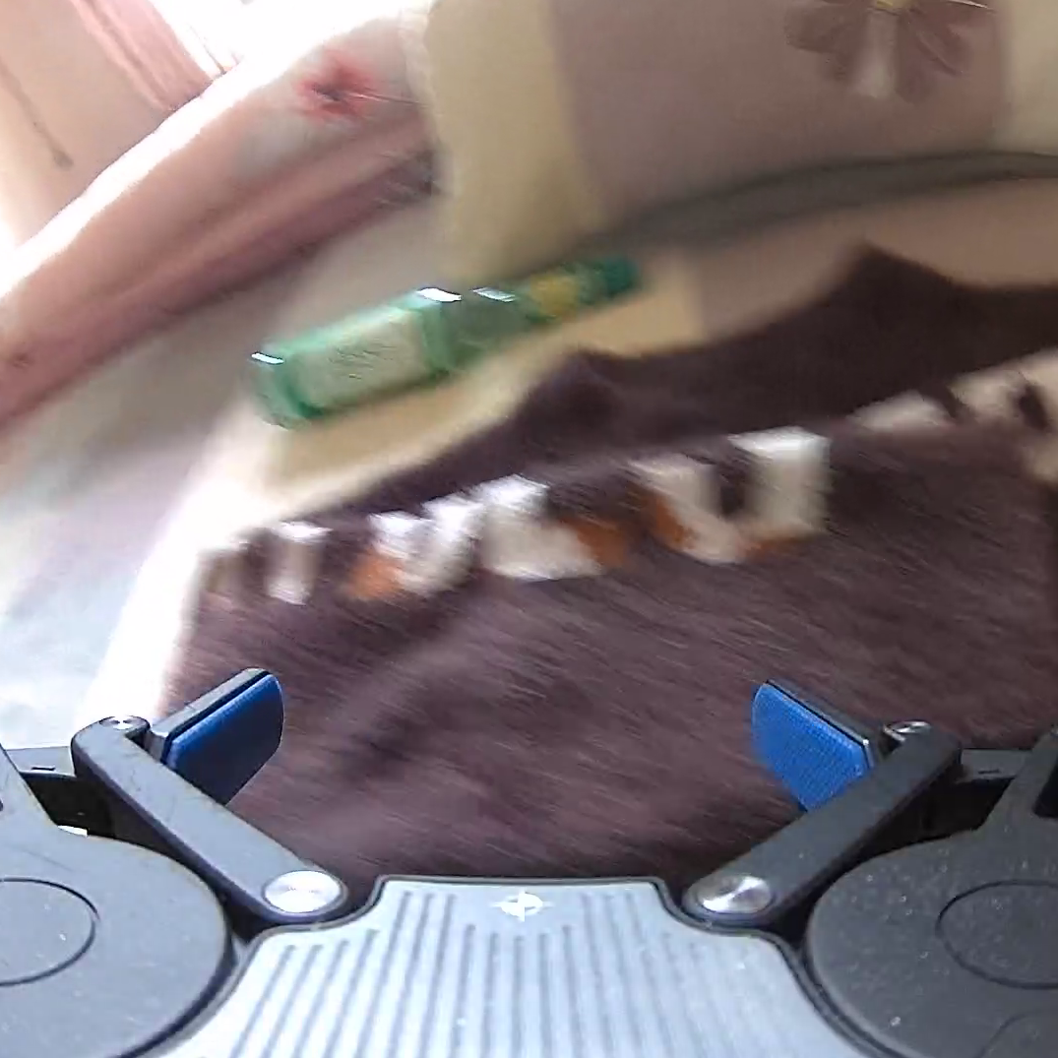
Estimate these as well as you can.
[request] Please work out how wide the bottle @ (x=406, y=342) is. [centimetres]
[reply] 5.1 centimetres
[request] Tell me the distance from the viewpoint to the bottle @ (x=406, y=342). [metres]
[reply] 0.412 metres
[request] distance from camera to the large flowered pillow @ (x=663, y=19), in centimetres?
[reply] 31.5 centimetres
